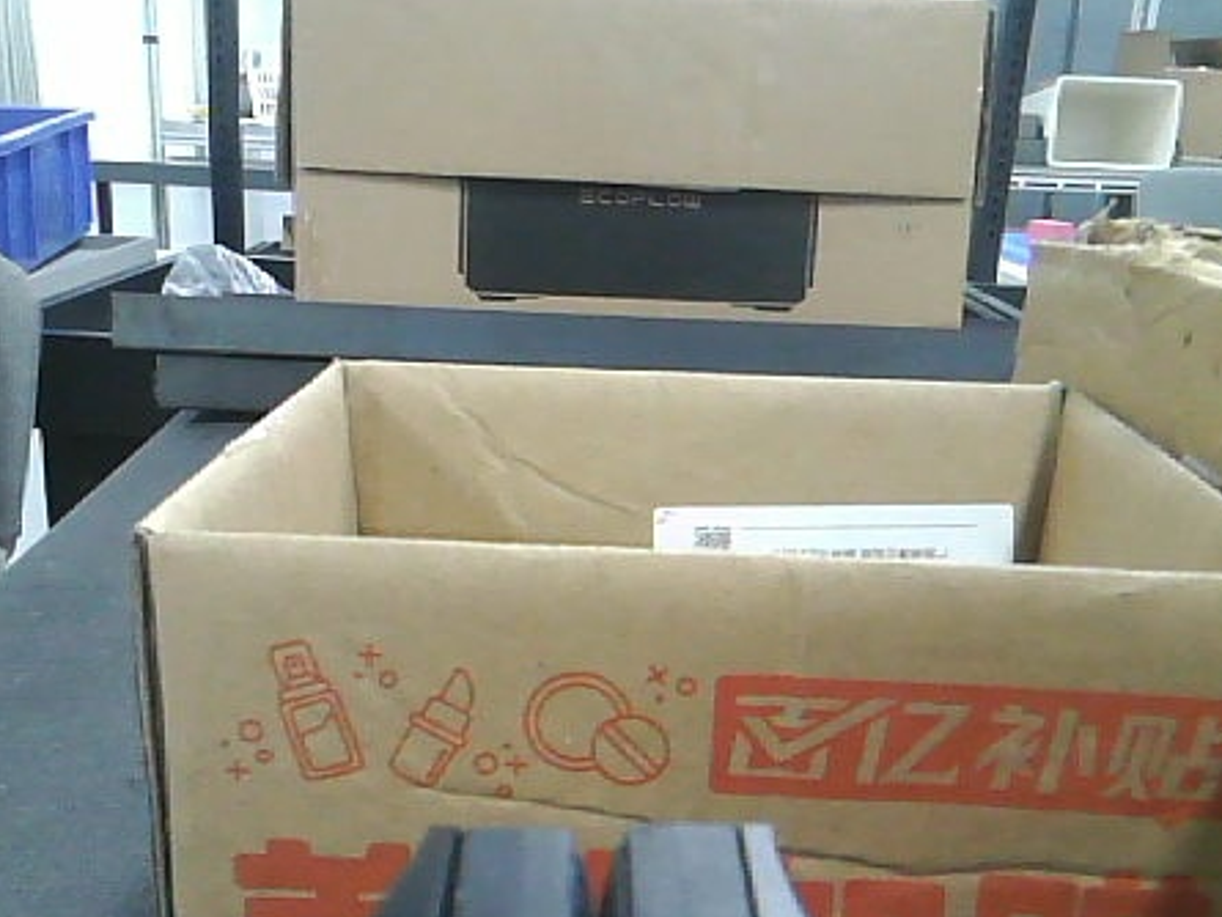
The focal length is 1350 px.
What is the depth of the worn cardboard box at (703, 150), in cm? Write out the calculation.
Actual span ≈ 46.0 cm
Edges: (293, 132), (974, 163)
Span in pixels = sqrt((974 - 293)^2 + (163 - 132)^2) = 682 px
Distance from the camera = focal length * actual span / span in pixels = 1350 * 46.0 / 682 = 91.1 cm
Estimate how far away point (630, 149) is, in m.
0.909
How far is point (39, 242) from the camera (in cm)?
153.4
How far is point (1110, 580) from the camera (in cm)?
21.8
